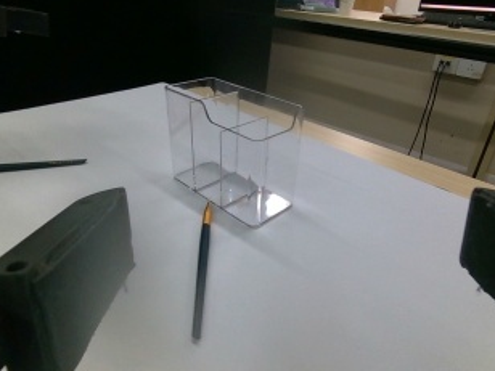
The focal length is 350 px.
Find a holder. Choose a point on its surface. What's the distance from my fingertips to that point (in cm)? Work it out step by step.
Where the fingertips would meet: pixel (290, 204), depth ~ 11.2 cm
Holder: pixel (233, 150), depth ~ 28.6 cm
Forward = object depth - fingertip depth = 28.6 - 11.2 = 17.4 cm
Right of the fingertips ~ -3.2 cm
Down from the fingertips ~ -3.1 cm
Total distance = sqrt(forward**2 + right**2 + down**2) = sqrt(17.4**2 + (-3.2)**2 + (-3.1)**2) = 18.0 cm
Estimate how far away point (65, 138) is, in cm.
44.8
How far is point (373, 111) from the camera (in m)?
1.55
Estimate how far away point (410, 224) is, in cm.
32.5
